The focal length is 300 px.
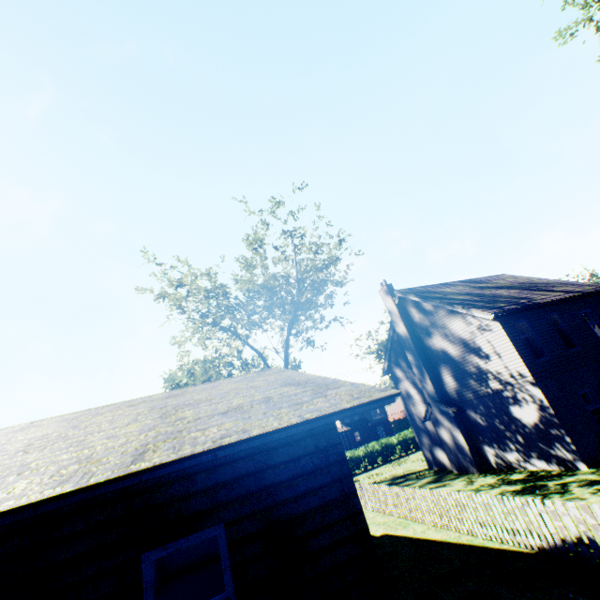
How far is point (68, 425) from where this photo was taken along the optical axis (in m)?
6.68

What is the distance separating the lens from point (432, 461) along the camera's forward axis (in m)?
20.1

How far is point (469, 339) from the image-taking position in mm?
16234

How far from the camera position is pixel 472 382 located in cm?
1636

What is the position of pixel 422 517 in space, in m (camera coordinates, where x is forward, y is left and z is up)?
(11.80, -4.81, -8.53)

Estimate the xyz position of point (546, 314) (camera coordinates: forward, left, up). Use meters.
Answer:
(15.77, -12.93, -0.76)

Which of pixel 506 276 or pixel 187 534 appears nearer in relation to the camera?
pixel 187 534

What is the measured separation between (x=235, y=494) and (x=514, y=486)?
1397cm

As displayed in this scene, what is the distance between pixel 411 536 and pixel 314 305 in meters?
20.2

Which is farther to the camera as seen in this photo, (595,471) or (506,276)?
(506,276)

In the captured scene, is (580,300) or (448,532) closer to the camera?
(448,532)

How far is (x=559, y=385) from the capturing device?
538 inches

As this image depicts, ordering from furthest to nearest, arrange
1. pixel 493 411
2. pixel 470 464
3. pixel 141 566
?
pixel 470 464
pixel 493 411
pixel 141 566

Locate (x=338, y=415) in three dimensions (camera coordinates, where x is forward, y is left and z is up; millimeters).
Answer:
(4117, -534, -1589)

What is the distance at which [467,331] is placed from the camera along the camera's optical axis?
1627 centimetres

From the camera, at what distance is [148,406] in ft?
23.8

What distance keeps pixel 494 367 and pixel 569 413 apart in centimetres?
321

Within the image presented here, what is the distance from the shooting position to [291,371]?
29.0 ft

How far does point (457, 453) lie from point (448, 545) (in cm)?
881

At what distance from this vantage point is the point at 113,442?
14.8 ft

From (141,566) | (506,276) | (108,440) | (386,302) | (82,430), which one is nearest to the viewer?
(141,566)

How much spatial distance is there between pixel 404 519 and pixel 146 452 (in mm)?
13524

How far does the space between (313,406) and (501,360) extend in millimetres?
14161
